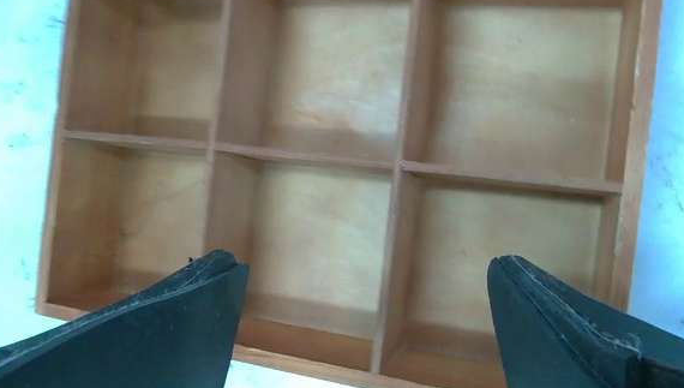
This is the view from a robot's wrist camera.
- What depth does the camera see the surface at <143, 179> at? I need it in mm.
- That's 297 millimeters.
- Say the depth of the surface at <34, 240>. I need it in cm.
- I'd say 32.3 centimeters.
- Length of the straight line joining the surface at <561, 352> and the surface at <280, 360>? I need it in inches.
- About 5.8 inches.
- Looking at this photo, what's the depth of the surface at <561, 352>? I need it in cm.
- It's about 9.1 centimeters away.
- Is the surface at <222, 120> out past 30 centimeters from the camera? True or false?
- false
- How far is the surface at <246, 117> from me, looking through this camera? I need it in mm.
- It's about 254 millimeters away.
